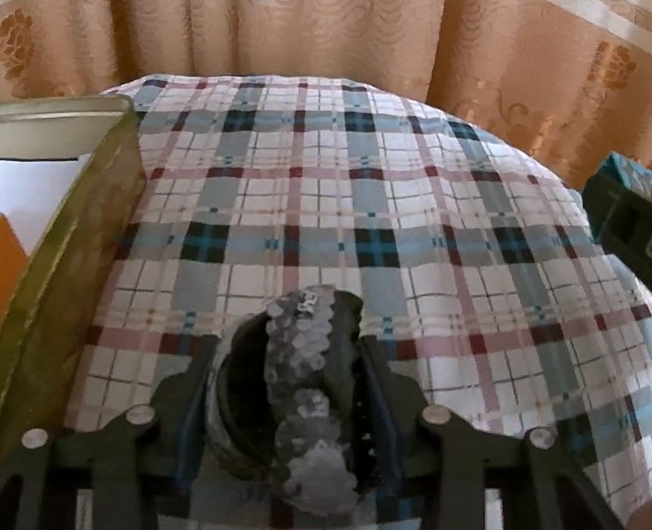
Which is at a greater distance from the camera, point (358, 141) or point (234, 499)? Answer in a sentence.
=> For point (358, 141) versus point (234, 499), the deeper object is point (358, 141).
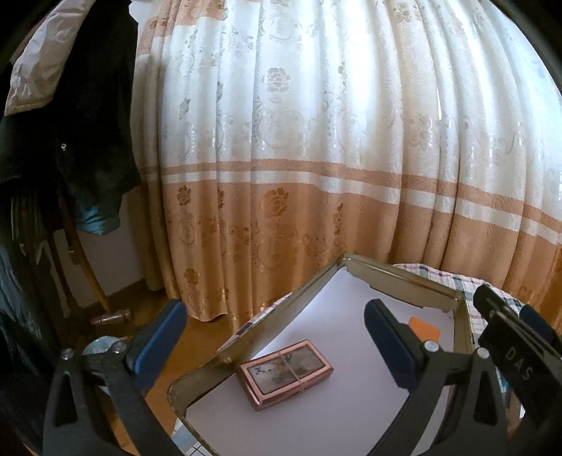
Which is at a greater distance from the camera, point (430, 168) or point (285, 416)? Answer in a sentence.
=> For point (430, 168) versus point (285, 416), the deeper object is point (430, 168).
